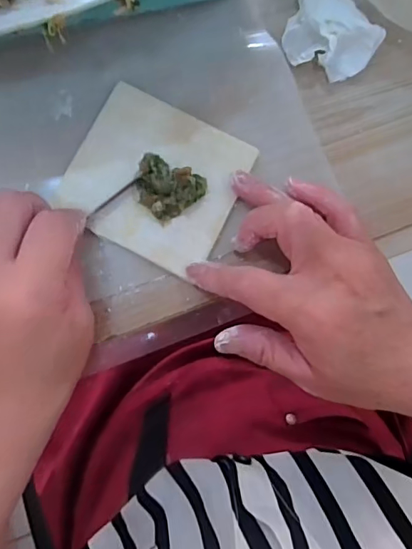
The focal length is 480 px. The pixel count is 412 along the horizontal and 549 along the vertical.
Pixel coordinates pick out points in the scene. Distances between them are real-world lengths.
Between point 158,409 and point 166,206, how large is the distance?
0.248 meters

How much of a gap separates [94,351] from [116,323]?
0.020 metres

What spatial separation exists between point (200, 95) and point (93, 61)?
73 millimetres

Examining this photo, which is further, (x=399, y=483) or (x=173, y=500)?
(x=173, y=500)

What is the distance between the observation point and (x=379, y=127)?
0.296 metres

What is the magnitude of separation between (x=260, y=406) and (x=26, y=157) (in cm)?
26.6

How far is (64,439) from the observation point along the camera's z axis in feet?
1.603

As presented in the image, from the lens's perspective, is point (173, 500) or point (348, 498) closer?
point (348, 498)

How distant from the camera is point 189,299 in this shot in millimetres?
286

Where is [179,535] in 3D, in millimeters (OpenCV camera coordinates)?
(-15, 150, 299)

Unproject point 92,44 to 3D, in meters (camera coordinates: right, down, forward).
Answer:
(-0.074, -0.150, 0.298)

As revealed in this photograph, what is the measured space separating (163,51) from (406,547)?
307 mm

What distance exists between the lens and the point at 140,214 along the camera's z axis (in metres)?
0.283

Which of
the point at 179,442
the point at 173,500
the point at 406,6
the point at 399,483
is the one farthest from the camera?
the point at 179,442

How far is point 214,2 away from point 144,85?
0.255ft

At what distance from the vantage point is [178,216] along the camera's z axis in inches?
11.23

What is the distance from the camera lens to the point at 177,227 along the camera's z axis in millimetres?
285

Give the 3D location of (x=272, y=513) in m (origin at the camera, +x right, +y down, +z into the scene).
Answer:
(0.036, 0.125, 0.269)

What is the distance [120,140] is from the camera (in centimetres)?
29.0

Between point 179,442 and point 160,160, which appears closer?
point 160,160

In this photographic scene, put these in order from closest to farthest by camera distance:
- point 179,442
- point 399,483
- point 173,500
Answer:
point 399,483 → point 173,500 → point 179,442

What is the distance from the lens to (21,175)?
0.292m

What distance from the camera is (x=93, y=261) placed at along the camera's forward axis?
286mm
